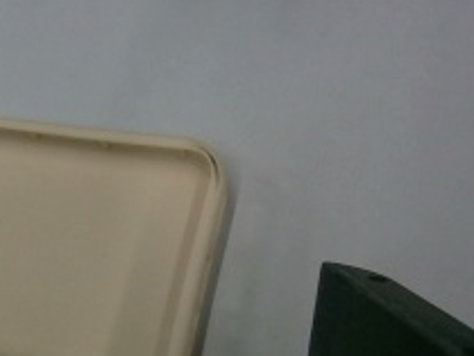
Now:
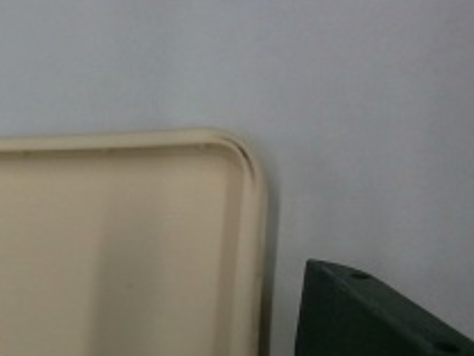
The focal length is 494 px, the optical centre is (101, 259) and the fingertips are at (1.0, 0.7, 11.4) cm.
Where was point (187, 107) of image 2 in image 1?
[175, 123]
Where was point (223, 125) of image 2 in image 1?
[201, 139]
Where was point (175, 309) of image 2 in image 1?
[138, 277]
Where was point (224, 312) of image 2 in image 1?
[176, 285]
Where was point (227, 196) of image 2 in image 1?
[195, 197]
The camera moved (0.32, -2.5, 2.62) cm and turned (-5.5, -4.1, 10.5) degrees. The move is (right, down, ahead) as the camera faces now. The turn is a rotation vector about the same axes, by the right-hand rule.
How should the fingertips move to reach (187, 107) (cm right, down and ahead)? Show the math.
Same point in image 1: (175, 123)
Lens distortion: small
Without the rotation = (175, 123) rotated by (5.5, 4.1, -10.5) degrees = (183, 53)
Parallax in y = 53 - 107 = -54 px
Pixels from centre = 53 - 259 = -206 px
Depth = (focal length * move down - pixels from centre * move ahead) / parallax = (494 * (-2.5) - (-206) * 2.62) / (-54) = (-1235 - (-539.72)) / (-54) = -695.28 / (-54) = 12.9 cm
Right of the camera = (x - centre x) * depth / focal length = (187 - 101) * 12.9 / 494 = 2.2 cm
Down from the camera = (y - centre y) * depth / focal length = (107 - 259) * 12.9 / 494 = -4.0 cm
Offset = (right, down, depth) - fingertips = (2.2, -4.0, 12.9) - (1.0, 0.7, 11.4) = (1.2, -4.7, 1.5) cm
Between the fingers? no
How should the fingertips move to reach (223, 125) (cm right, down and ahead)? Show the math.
Same point in image 1: (201, 139)
Lens distortion: small
Without the rotation = (201, 139) rotated by (5.5, 4.1, -10.5) degrees = (213, 65)
Parallax in y = 65 - 125 = -60 px
Pixels from centre = 65 - 259 = -194 px
Depth = (focal length * move down - pixels from centre * move ahead) / parallax = (494 * (-2.5) - (-194) * 2.62) / (-60) = (-1235 - (-508.28)) / (-60) = -726.72 / (-60) = 12.1 cm
Right of the camera = (x - centre x) * depth / focal length = (223 - 101) * 12.1 / 494 = 3.0 cm
Down from the camera = (y - centre y) * depth / focal length = (125 - 259) * 12.1 / 494 = -3.3 cm
Offset = (right, down, depth) - fingertips = (3.0, -3.3, 12.1) - (1.0, 0.7, 11.4) = (2.0, -4.0, 0.7) cm
Between the fingers? no
